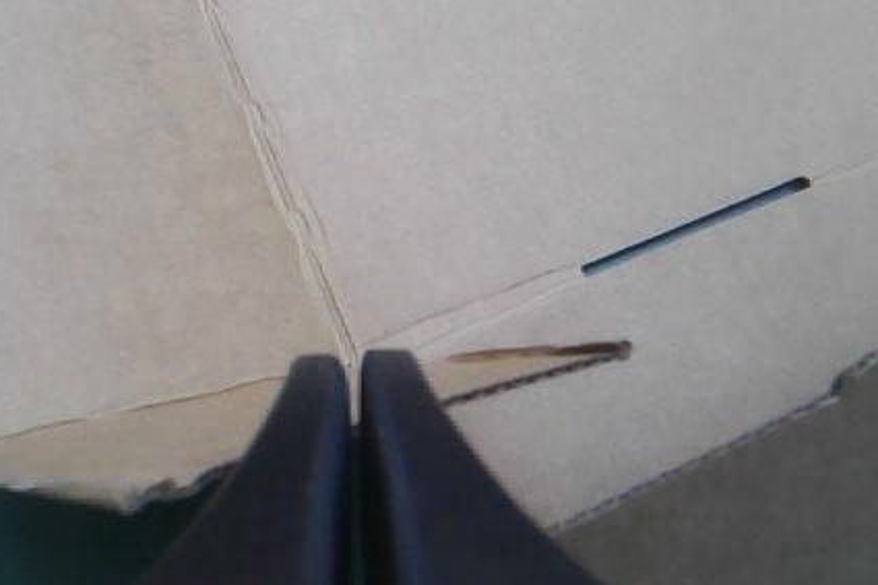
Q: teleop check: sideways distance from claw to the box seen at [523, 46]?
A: right by 2.0 in
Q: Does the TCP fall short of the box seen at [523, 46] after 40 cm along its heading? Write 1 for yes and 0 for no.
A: 0
